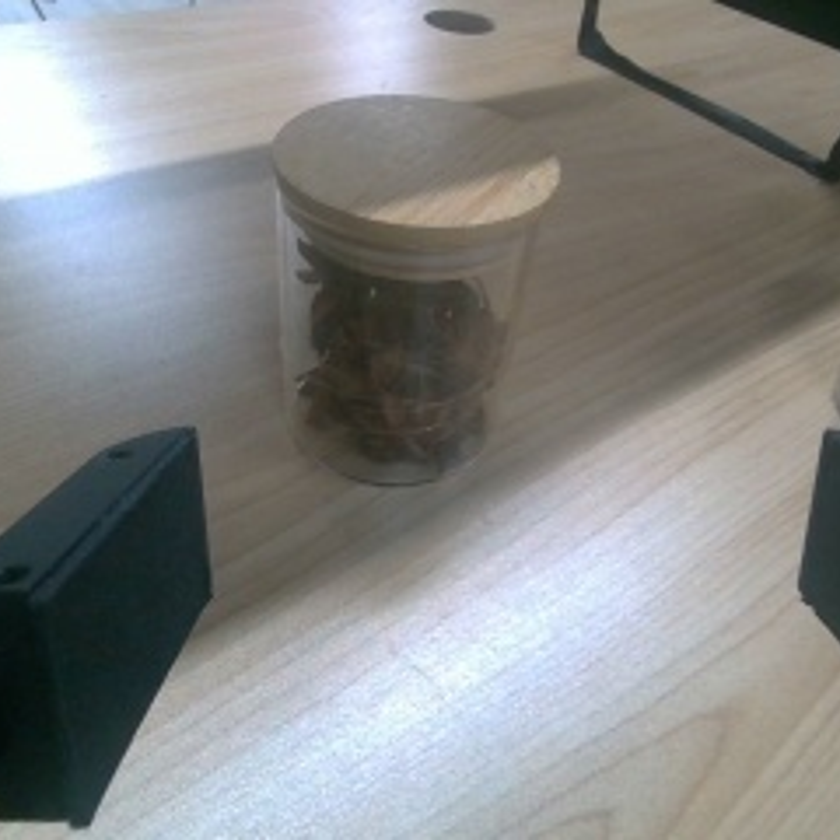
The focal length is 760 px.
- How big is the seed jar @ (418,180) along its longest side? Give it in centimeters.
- 10.2 cm
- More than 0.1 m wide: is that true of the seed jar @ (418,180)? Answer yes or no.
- no
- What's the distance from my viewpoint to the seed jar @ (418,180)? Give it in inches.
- 6.6 in
